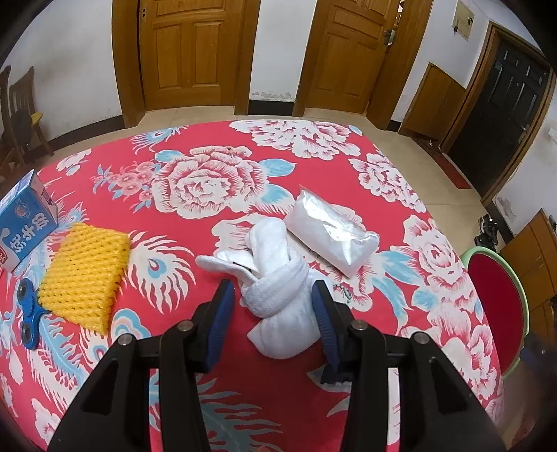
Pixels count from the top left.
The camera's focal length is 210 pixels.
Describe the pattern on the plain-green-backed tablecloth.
It's red, with a floral pattern.
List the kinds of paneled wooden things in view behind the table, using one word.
Doors
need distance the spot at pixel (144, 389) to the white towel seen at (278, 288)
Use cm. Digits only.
8.3
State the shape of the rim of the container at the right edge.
Round
